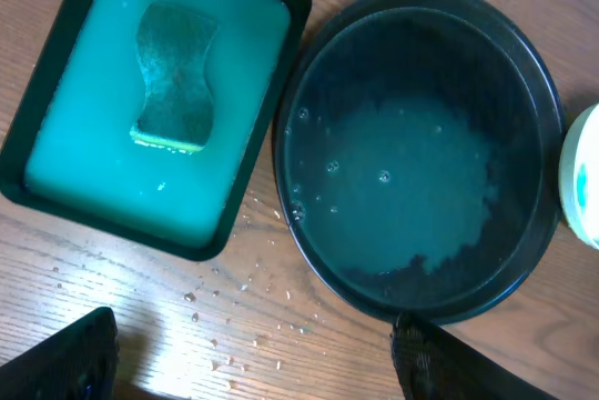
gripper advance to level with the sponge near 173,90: 251 millimeters
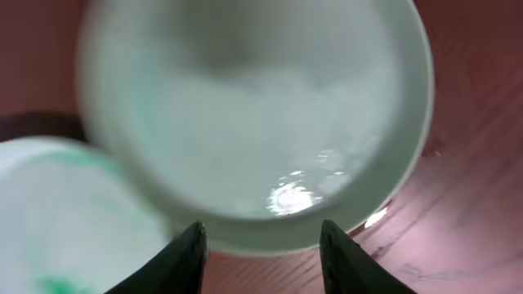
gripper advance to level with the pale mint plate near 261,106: 87 millimeters
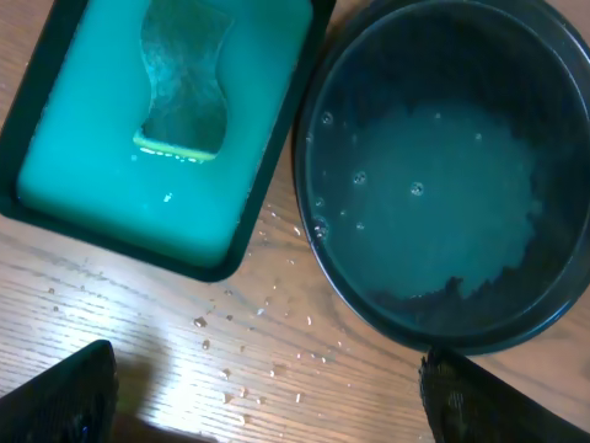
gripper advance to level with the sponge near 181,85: 253 millimeters
